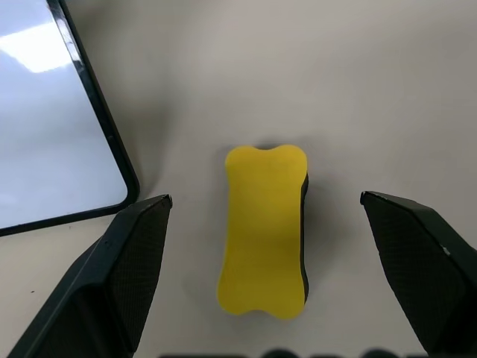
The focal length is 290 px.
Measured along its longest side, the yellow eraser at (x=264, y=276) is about 2.5 inches.
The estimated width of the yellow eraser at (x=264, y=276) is 1.2 inches.
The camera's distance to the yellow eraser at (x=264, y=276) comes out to 4.5 inches.
